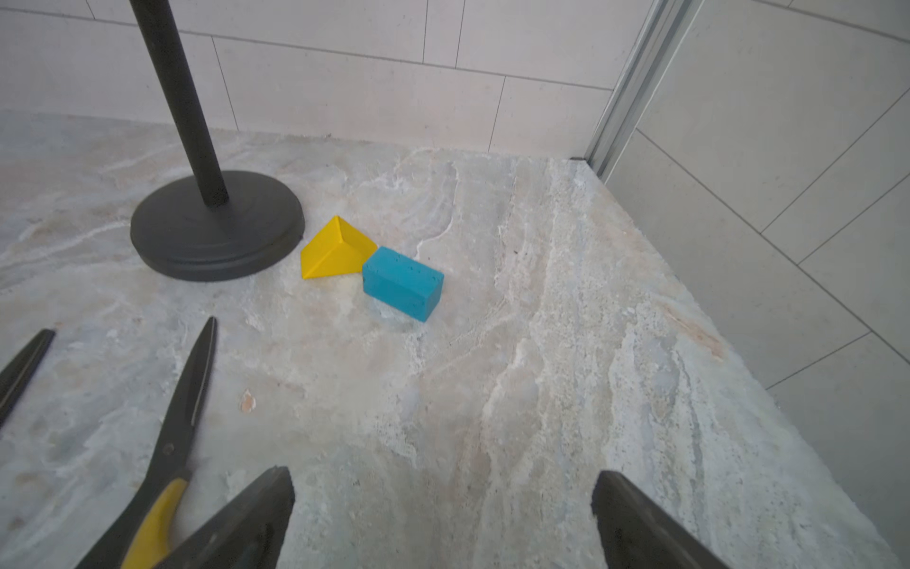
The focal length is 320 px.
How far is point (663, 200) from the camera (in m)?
0.367
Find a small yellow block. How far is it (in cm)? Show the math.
Pixel: (339, 250)
Edge pixels: (319, 276), (355, 228)
Size in pixels = sqrt((355 - 319)**2 + (276 - 228)**2) = 60 px
True size ~ 4.2 cm
Distance = focal length * true size / size in pixels = 320 * 4.2 / 60 = 22.4 cm
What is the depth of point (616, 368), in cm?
21.9
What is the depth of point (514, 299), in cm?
24.7
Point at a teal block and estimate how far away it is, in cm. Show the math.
Pixel: (399, 281)
Edge pixels: (390, 305), (412, 260)
Size in pixels = sqrt((412 - 390)**2 + (305 - 260)**2) = 50 px
True size ~ 3.3 cm
Distance = focal length * true size / size in pixels = 320 * 3.3 / 50 = 21.1 cm
